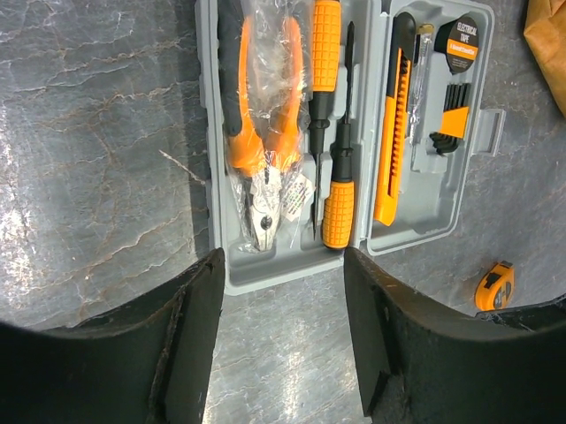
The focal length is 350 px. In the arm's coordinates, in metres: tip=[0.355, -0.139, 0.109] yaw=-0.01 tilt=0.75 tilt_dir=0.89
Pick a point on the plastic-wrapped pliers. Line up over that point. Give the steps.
Plastic-wrapped pliers: pixel (262, 163)
Spot straight below the gripper: (221, 212)
Offset right in the picture ≈ 0.027 m
Offset up in the picture ≈ 0.028 m
Picture right, in the arm's axes = (cos(yaw), sin(yaw)) = (cos(-0.01), sin(-0.01)) = (1.000, -0.010)
Picture up, in the arm's axes = (-sin(yaw), cos(yaw)) = (0.010, 1.000)
Move = offset right × picture right + offset up × picture up = 0.027 × (1.000, -0.010) + 0.028 × (0.010, 1.000) = (0.027, 0.028) m
Goal = tip + move = (0.355, -0.139) + (0.027, 0.028) = (0.382, -0.111) m
Distance to move = √(0.027² + 0.028²) = 0.039 m
Lined up already (within 0.02 m)? 0.039 ≥ 0.02, so no
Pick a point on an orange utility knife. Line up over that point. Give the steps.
Orange utility knife: pixel (401, 56)
Spot straight below the gripper: (221, 212)
Offset right in the picture ≈ 0.140 m
Offset up in the picture ≈ 0.096 m
Picture right, in the arm's axes = (cos(yaw), sin(yaw)) = (cos(-0.01), sin(-0.01)) = (1.000, -0.010)
Picture up, in the arm's axes = (-sin(yaw), cos(yaw)) = (0.010, 1.000)
Move = offset right × picture right + offset up × picture up = 0.140 × (1.000, -0.010) + 0.096 × (0.010, 1.000) = (0.141, 0.095) m
Goal = tip + move = (0.355, -0.139) + (0.141, 0.095) = (0.496, -0.044) m
Distance to move = √(0.141² + 0.095²) = 0.170 m
Lined up already (within 0.02 m)? 0.170 ≥ 0.02, so no
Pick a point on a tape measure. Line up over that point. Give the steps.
Tape measure: pixel (496, 289)
Spot straight below the gripper: (221, 212)
Offset right in the picture ≈ 0.365 m
Offset up in the picture ≈ -0.165 m
Picture right, in the arm's axes = (cos(yaw), sin(yaw)) = (cos(-0.01), sin(-0.01)) = (1.000, -0.010)
Picture up, in the arm's axes = (-sin(yaw), cos(yaw)) = (0.010, 1.000)
Move = offset right × picture right + offset up × picture up = 0.365 × (1.000, -0.010) + (-0.165) × (0.010, 1.000) = (0.363, -0.169) m
Goal = tip + move = (0.355, -0.139) + (0.363, -0.169) = (0.718, -0.308) m
Distance to move = √(0.363² + (-0.169)²) = 0.400 m
Lined up already (within 0.02 m)? 0.400 ≥ 0.02, so no
